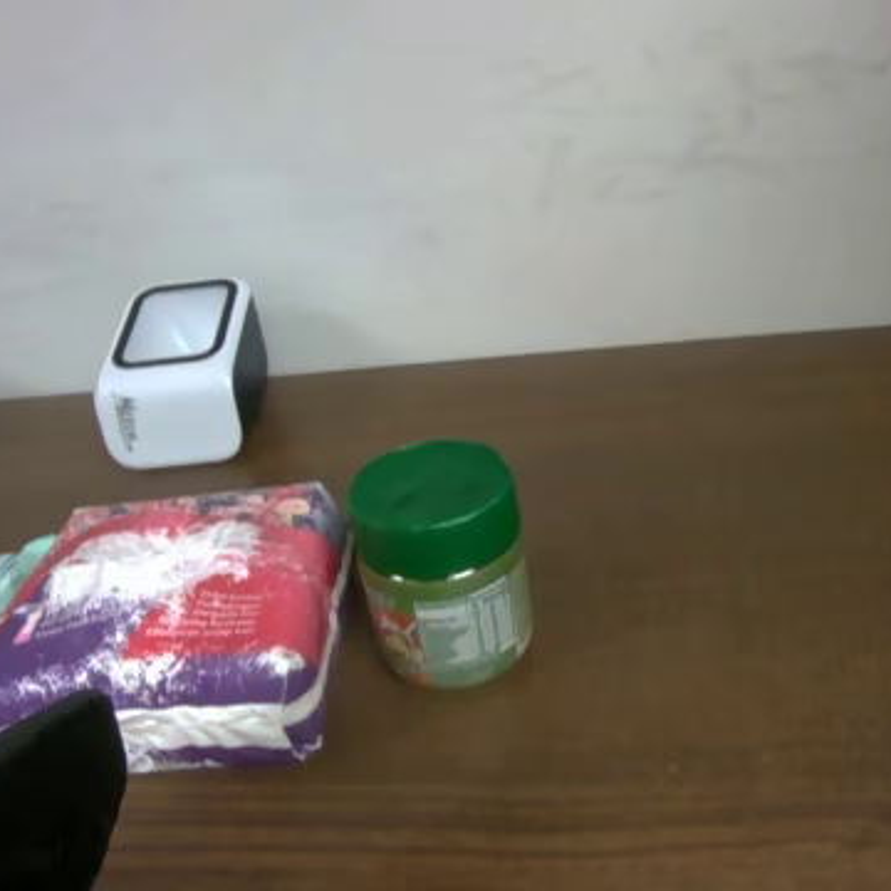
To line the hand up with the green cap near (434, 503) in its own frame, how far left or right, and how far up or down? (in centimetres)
left by 3.3, then down by 7.5

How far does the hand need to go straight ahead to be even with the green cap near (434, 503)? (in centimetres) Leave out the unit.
19.4

